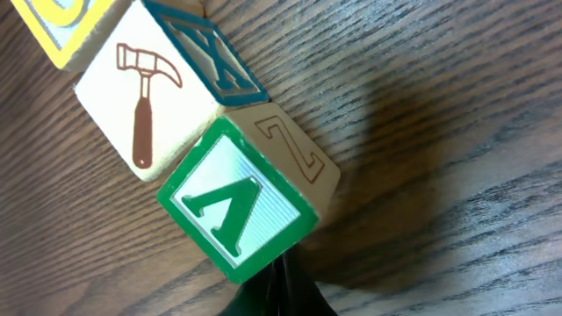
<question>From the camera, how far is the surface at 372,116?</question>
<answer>From the viewpoint of this photo, the surface at 372,116 is 7.9 centimetres away.</answer>
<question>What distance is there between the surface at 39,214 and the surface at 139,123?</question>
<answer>The surface at 39,214 and the surface at 139,123 sit about 11.6 centimetres from each other.</answer>
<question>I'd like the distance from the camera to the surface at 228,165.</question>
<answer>The surface at 228,165 is at a depth of 6.1 centimetres.</answer>
